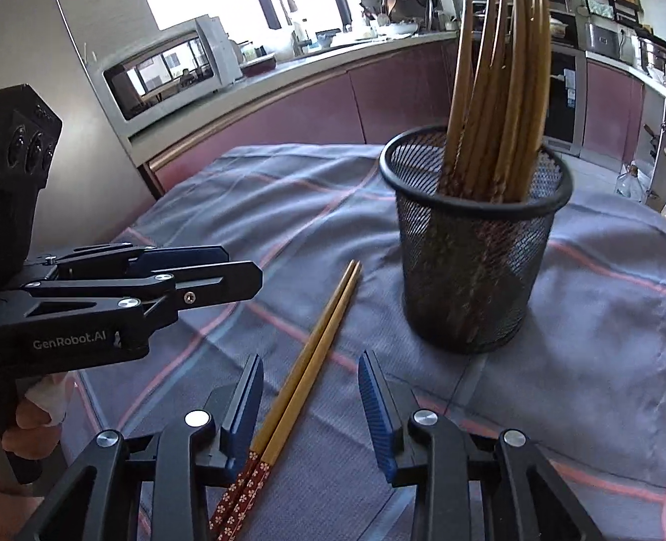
For this image, determine the depth of the spot at (493, 319). Give it in mm. Relative to the camera, the spot at (493, 319) sits at a depth of 138 mm.
Is it the case that the spot at (222, 525) lies farther from the camera than the spot at (340, 331)? Yes or no? no
Work out how far the spot at (334, 268) is from the camera's viewpoint. Give it in mm. The depth of the spot at (334, 268) is 225 mm.
If I'm looking through this camera, how far away is the spot at (448, 182)? Give it in mm. The z-distance from the camera to the spot at (448, 182) is 149 mm.
Tell me whether the spot at (300, 475) is closer to the camera than the spot at (516, 246). Yes or no? no
How far is the spot at (493, 319) located from the spot at (222, 525)? Give it in mm. From the spot at (493, 319) to the spot at (222, 525) it is 173 mm.
